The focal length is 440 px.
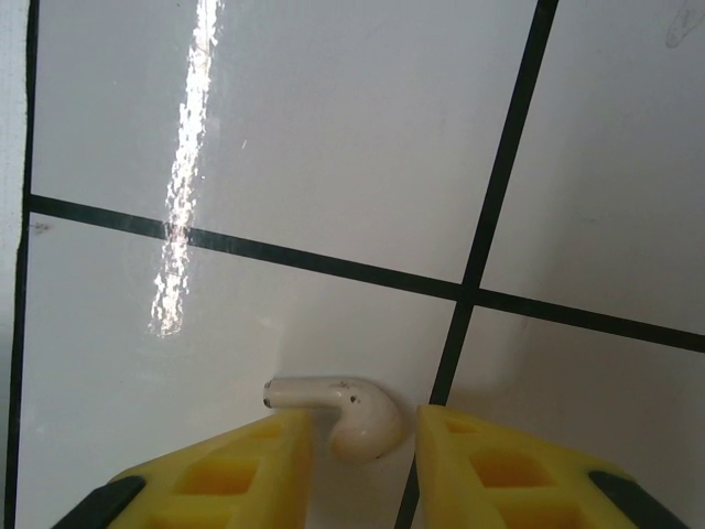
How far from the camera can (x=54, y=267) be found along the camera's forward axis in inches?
3.85

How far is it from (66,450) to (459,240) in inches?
4.28

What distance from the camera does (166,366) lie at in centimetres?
10.2

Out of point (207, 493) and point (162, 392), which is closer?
point (207, 493)

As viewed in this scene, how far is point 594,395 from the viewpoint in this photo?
100mm

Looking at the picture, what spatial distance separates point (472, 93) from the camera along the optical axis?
0.09 meters

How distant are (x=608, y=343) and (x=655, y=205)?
3.1cm

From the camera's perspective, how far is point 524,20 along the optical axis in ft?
0.28

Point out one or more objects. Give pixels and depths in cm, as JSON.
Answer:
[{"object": "glossy white tiled table", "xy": [277, 132], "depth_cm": 9.0}]

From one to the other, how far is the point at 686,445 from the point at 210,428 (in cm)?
11.4

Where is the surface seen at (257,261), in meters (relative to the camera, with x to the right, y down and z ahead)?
(-0.021, -0.002, 0.096)

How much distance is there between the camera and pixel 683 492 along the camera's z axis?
0.10m

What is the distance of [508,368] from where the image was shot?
0.10 metres

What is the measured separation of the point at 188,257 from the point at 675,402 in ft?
0.38

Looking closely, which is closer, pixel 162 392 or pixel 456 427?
pixel 456 427

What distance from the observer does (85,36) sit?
0.286 ft

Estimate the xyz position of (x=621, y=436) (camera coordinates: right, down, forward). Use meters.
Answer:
(0.064, 0.040, 0.102)
